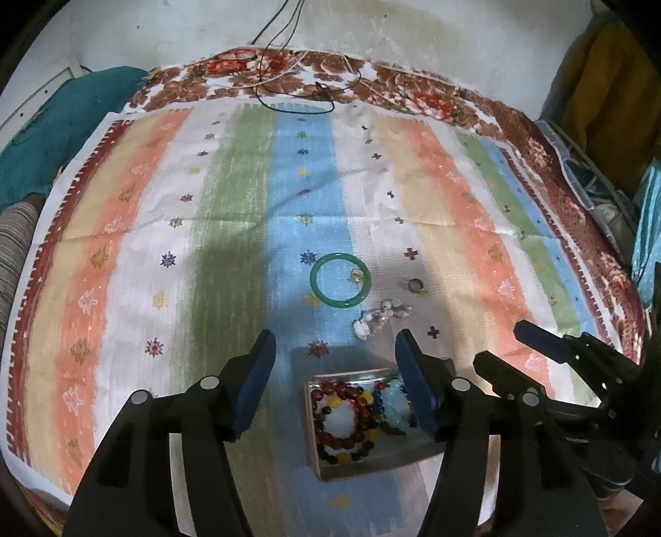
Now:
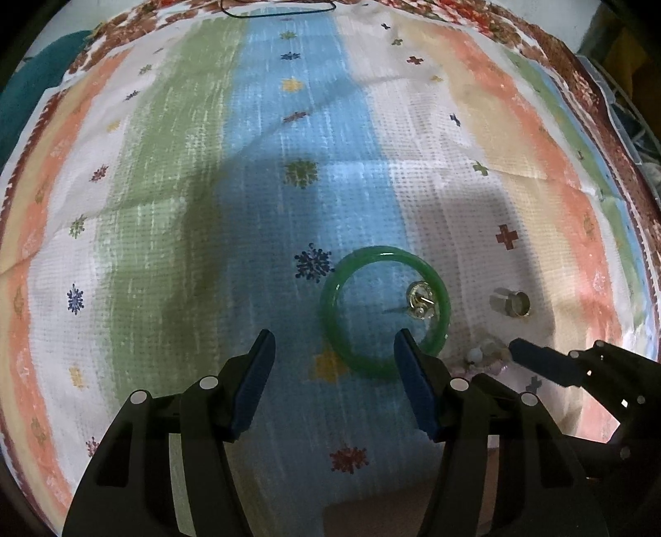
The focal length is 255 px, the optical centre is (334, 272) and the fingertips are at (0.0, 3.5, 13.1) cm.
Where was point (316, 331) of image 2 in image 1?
[307, 284]
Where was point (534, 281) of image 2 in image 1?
[428, 276]
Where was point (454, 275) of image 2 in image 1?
[375, 268]
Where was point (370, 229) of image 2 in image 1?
[335, 246]
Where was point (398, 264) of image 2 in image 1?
[347, 261]
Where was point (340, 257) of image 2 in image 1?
[320, 256]
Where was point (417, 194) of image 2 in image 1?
[360, 232]
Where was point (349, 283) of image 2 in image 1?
[323, 266]
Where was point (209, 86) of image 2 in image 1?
[257, 164]
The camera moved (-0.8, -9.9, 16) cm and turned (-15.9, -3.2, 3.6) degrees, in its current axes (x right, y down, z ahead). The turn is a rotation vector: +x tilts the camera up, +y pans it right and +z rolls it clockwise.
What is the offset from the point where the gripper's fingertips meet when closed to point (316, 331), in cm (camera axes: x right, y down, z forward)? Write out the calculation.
Same point in image 1: (307, 284)
Lens distortion: small
Without the rotation = (307, 284) rotated by (15.9, 3.2, -3.6) degrees = (319, 214)
Disparity in y = 214 − 331 = -117 px
Pixels from centre = 214 − 272 = -58 px
Depth = (focal length × move down − pixels from centre × move ahead) ÷ disparity = (255 × (-9.9) − (-58) × 16) ÷ (-117) = (-2524.5 − (-928)) ÷ (-117) = -1596.5 ÷ (-117) = 13.6 cm
Right of the camera = (x − centre x) × depth ÷ focal length = (316 − 334) × 13.6 ÷ 255 = -1.0 cm
Down from the camera = (y − centre y) × depth ÷ focal length = (331 − 272) × 13.6 ÷ 255 = 3.1 cm
Offset = (right, down, depth) − fingertips = (-1.0, 3.1, 13.6) − (0.0, 3.5, 13.1) = (-1.0, -0.4, 0.5) cm
Between the fingers? maybe
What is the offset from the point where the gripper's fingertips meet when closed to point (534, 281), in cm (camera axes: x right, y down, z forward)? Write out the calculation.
Same point in image 1: (428, 276)
Lens distortion: too large to triangulate
Estimated depth ≈ 15.2 cm
Right of the camera ≈ 15.5 cm
Down from the camera ≈ 0.7 cm
Offset = (right, down, depth) − fingertips = (15.5, 0.7, 15.2) − (0.0, 3.5, 13.1) = (15.5, -2.8, 2.1) cm
Between the fingers? no
